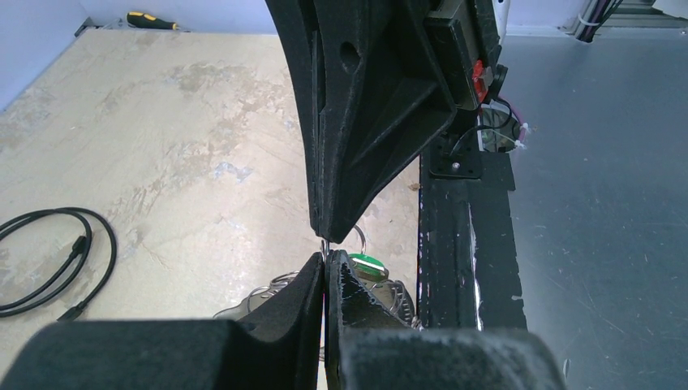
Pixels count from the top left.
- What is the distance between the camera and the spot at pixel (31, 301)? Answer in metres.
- Roughly 0.399m from the viewpoint.
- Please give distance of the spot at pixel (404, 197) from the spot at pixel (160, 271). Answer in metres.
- Straight line: 0.317m.
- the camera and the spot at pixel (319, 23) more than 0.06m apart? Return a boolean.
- True
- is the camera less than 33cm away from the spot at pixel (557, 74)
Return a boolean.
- False
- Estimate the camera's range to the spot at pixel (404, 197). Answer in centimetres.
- Roughly 46.5cm from the viewpoint.
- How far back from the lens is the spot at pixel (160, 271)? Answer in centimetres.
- Roughly 41.5cm.
